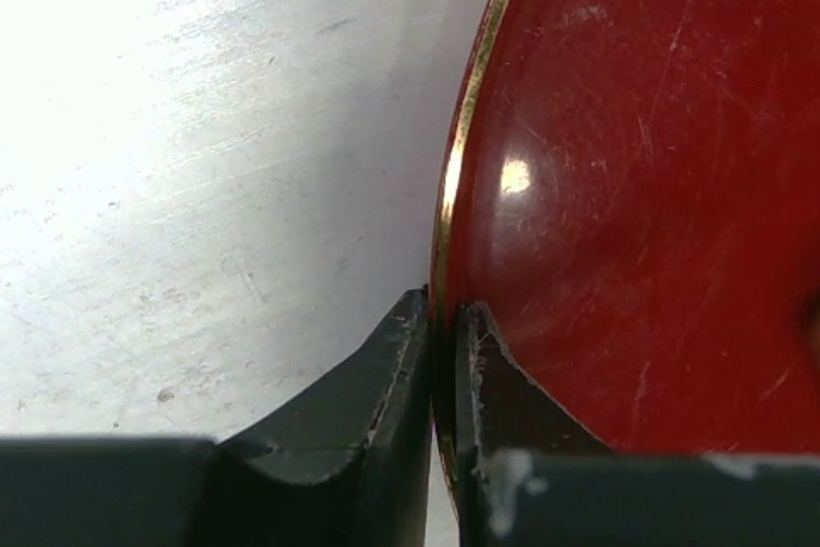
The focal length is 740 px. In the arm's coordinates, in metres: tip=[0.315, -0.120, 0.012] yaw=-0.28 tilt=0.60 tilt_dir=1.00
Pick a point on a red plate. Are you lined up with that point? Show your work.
Red plate: at (758, 105)
Spot straight below the gripper: (444, 304)
Gap right in the image ≈ 0.065 m
Gap up in the image ≈ 0.041 m
Image right, in the arm's axes = (cos(yaw), sin(yaw)) = (cos(-0.28), sin(-0.28)) = (0.961, -0.276)
Image up, in the arm's axes = (-sin(yaw), cos(yaw)) = (0.276, 0.961)
Move = gap right × image right + gap up × image up = 0.065 × (0.961, -0.276) + 0.041 × (0.276, 0.961) = (0.074, 0.021) m
Target = tip + move = (0.315, -0.120) + (0.074, 0.021) = (0.389, -0.099) m
Length of the move = √(0.074² + 0.021²) = 0.077 m
Lined up (within 0.02 m)? 0.077 ≥ 0.02, so no
